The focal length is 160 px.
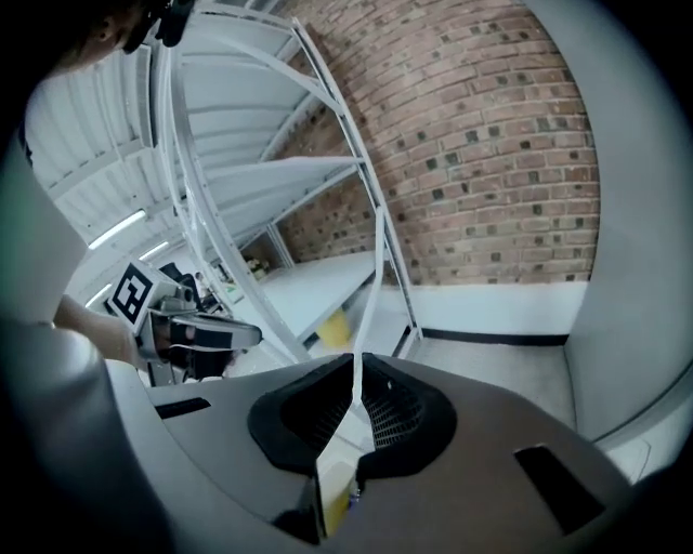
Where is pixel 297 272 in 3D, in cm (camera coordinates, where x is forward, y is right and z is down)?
(107.3, -37.4, -1.6)

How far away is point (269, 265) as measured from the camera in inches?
63.29

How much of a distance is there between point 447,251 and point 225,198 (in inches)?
32.85

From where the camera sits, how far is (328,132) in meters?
0.661

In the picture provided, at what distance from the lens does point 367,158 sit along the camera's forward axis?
56.8 cm

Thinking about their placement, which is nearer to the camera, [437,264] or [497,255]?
[497,255]

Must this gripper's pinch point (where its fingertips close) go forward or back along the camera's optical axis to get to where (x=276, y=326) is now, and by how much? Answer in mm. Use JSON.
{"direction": "forward", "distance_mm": 198}

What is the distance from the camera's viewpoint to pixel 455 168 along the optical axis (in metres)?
0.483

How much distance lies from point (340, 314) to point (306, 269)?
35.8 centimetres

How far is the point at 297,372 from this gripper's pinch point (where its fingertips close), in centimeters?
4.0

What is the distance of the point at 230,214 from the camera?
0.520 metres

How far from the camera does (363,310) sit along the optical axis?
43.24 inches

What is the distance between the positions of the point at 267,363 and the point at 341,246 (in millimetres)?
1181

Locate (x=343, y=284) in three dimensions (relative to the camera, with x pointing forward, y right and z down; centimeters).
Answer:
(59.1, -3.2, 3.5)

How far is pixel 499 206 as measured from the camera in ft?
1.499

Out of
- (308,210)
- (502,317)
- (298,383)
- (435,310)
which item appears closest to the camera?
(298,383)

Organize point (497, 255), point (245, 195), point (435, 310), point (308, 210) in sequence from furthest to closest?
point (308, 210) > point (435, 310) > point (497, 255) > point (245, 195)

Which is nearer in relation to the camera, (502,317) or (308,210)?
(502,317)

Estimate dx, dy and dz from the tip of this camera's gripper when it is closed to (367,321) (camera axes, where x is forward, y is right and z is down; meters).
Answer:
(0.422, 0.057, 0.104)

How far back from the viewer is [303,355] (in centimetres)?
34.5

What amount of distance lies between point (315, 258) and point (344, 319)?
568 millimetres

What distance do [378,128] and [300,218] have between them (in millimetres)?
766

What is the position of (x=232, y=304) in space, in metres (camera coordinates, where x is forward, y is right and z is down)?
(0.977, -0.835, 0.209)

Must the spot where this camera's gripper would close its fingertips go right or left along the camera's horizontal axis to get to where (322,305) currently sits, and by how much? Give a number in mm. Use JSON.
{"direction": "left", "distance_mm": 87}

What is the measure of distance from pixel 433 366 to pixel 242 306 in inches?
45.07

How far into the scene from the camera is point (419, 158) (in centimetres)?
53.5

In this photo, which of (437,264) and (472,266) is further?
(437,264)
